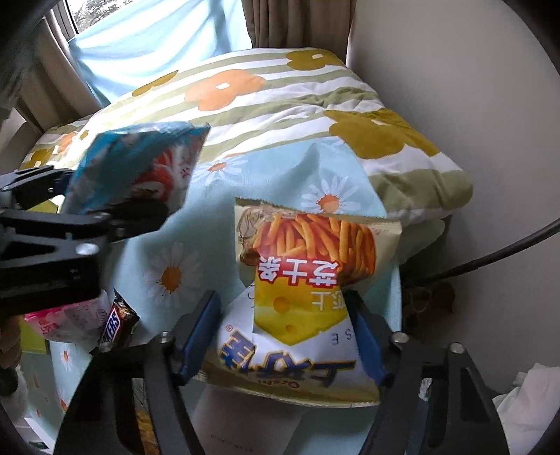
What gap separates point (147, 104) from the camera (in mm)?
614

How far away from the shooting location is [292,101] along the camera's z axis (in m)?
0.523

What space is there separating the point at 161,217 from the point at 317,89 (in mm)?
646

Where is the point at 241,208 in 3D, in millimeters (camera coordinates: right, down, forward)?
(-19, -15, 105)

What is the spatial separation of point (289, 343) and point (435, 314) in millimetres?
637

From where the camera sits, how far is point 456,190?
11.53 inches

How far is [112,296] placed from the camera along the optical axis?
0.530ft

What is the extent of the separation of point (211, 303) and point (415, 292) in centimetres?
58.5

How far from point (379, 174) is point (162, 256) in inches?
13.85

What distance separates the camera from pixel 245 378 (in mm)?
83

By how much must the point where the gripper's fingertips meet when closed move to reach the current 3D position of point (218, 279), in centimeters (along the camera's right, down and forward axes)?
(-4.9, -0.4, 3.4)

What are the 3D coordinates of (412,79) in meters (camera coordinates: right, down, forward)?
(0.448, -0.540, 0.471)

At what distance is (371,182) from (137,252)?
35.7 centimetres

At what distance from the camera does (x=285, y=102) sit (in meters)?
0.524

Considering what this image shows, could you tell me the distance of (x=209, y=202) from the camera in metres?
0.193

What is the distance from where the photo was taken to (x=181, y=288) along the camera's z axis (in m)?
0.163

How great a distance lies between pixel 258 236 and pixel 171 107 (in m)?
0.754

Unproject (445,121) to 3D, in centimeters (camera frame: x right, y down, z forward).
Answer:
(47.8, -33.9, 41.0)

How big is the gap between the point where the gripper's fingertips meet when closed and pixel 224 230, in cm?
8.2

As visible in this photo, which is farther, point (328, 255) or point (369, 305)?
point (369, 305)

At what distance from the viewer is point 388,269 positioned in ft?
0.417

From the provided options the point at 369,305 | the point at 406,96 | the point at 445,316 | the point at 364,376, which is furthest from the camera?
the point at 406,96

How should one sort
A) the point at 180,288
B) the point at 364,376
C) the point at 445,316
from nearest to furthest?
1. the point at 364,376
2. the point at 180,288
3. the point at 445,316

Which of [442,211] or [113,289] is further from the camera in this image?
[442,211]

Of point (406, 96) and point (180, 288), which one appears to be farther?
point (406, 96)

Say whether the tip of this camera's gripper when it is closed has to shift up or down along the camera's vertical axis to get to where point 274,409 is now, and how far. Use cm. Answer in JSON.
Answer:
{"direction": "down", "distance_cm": 6.7}

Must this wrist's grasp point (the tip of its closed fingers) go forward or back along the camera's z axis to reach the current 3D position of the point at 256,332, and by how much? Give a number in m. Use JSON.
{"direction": "back", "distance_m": 0.044}
